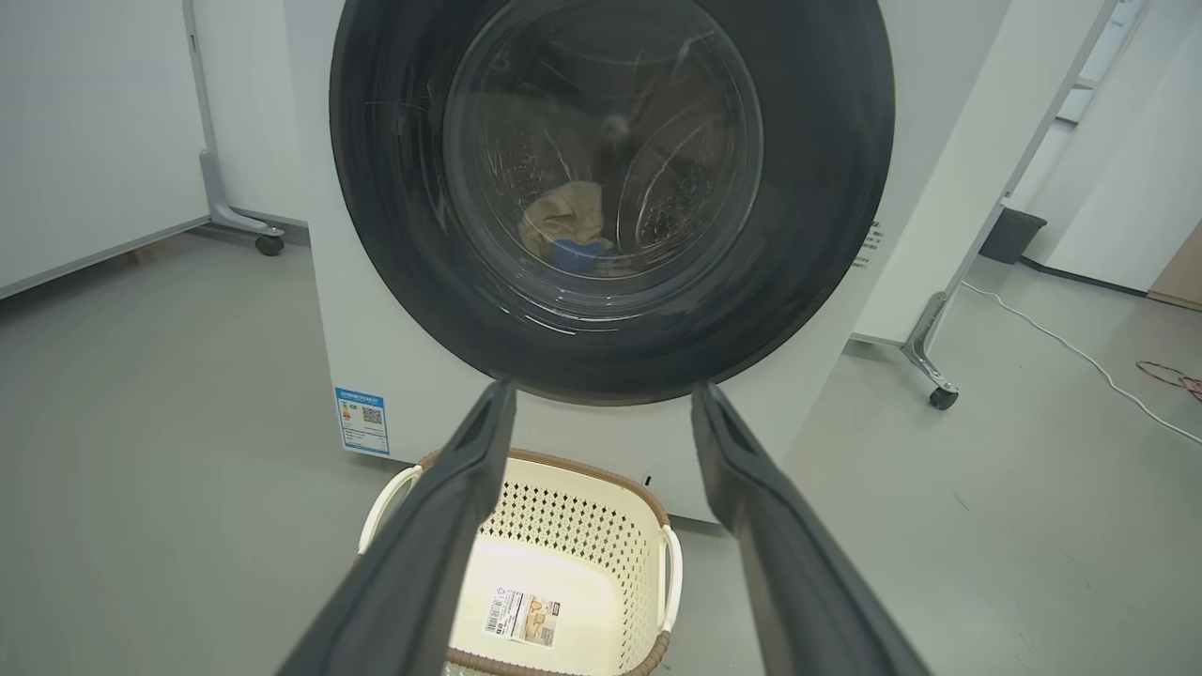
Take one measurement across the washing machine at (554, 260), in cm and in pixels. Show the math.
Physical size ≈ 57.8 cm
Edge pixels: (314, 260), (883, 260)
Size in the image = 883 - 314 = 569 px
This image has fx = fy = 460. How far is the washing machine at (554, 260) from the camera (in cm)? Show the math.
Depth = focal length · physical size / size in the image = 460 · 57.8 / 569 = 46.7 cm
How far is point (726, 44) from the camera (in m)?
0.36
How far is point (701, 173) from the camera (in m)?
0.43
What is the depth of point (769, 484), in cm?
7.4
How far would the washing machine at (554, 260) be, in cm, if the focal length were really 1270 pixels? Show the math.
Depth = focal length · physical size / size in the image = 1270 · 57.8 / 569 = 129.0 cm
